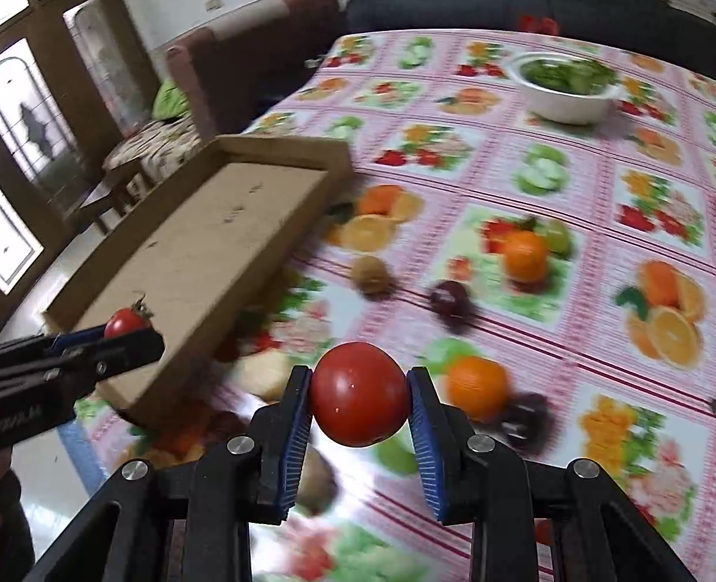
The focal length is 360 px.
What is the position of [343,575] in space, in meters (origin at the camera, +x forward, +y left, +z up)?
(0.134, 0.007, -0.137)

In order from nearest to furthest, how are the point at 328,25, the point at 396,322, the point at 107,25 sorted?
1. the point at 396,322
2. the point at 328,25
3. the point at 107,25

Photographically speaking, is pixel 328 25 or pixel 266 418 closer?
pixel 266 418

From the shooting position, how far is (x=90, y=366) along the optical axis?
0.411 feet

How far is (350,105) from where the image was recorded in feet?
1.512

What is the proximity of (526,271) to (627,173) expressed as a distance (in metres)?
0.196

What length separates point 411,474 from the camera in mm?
166

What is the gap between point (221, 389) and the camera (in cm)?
22.3

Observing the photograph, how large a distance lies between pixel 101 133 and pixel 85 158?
262 mm

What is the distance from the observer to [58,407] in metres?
0.094

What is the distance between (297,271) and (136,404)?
0.506ft

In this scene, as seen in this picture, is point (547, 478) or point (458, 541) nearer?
point (547, 478)

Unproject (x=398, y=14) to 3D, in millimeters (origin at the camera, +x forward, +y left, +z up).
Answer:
(1243, -179, 1220)

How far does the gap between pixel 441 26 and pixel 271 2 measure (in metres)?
0.779

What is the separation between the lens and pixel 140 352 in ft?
0.516

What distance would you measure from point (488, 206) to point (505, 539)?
270mm

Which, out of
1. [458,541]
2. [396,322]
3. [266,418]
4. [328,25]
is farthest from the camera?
[328,25]

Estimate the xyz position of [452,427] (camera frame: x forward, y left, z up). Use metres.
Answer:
(0.086, -0.024, -0.035)

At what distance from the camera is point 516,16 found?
3.256 feet

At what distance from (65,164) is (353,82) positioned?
2985 millimetres

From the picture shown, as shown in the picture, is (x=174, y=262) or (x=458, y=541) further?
(x=174, y=262)

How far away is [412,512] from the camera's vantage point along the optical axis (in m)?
0.152

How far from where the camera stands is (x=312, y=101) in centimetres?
49.9
